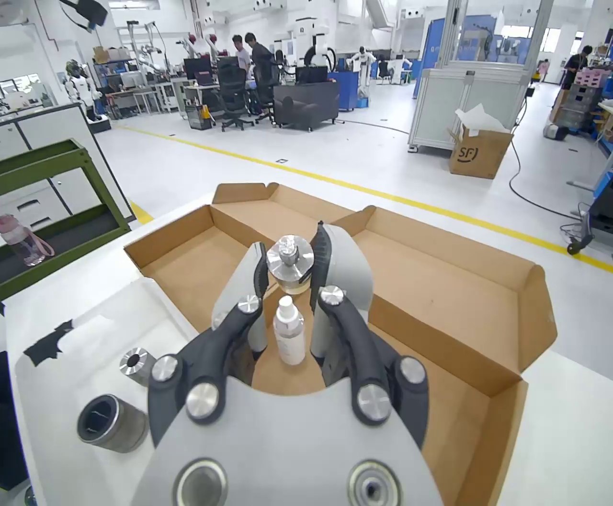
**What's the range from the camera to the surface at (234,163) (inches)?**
Around 99.1 in.

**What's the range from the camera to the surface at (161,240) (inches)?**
Around 20.4 in.

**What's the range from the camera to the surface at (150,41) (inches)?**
Around 201.8 in.

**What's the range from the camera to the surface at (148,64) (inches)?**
Around 190.7 in.

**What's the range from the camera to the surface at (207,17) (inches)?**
Around 214.4 in.

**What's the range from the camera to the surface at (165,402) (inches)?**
Around 2.4 in.

